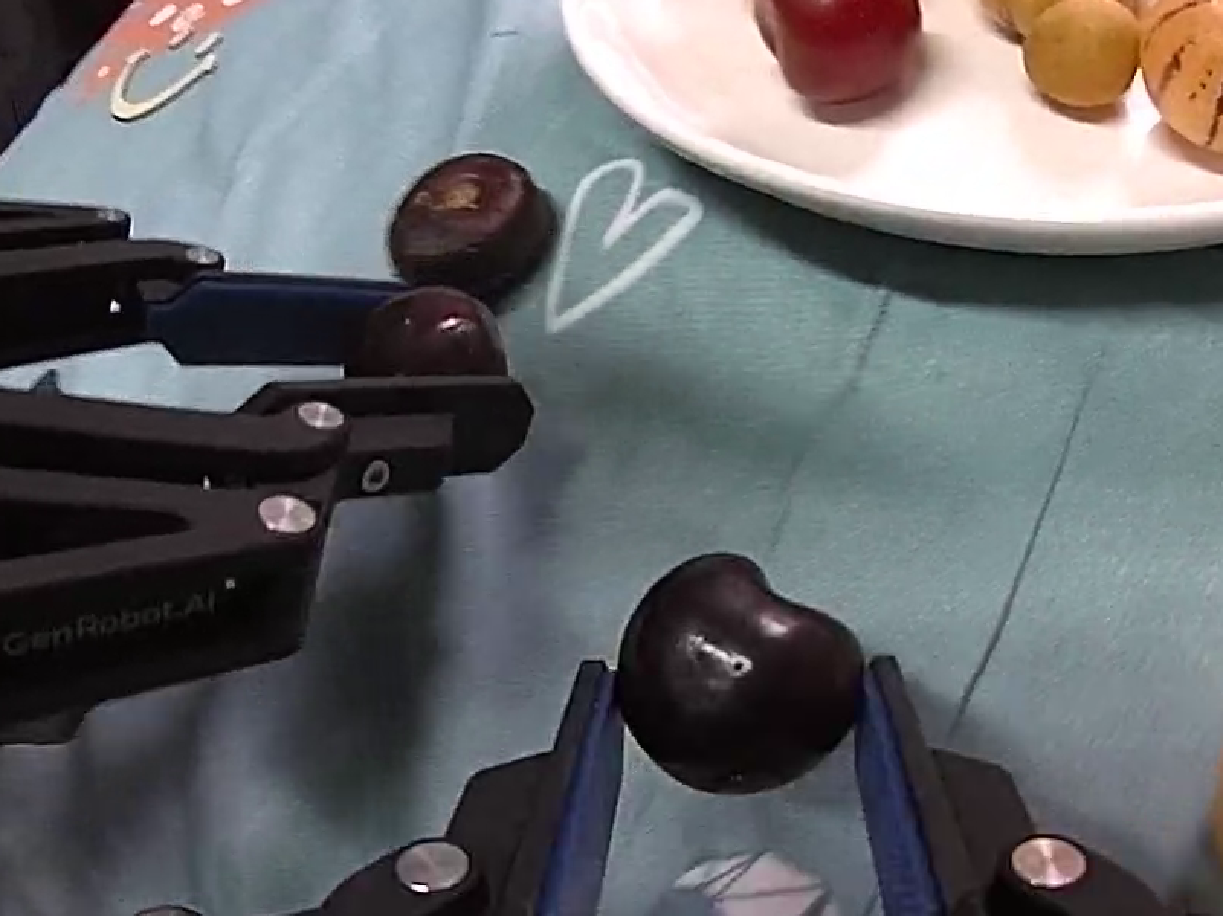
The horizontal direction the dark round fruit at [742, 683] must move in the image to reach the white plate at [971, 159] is right.
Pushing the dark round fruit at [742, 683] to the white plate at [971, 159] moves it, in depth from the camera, farther
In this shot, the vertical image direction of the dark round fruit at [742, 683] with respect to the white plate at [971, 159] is down.
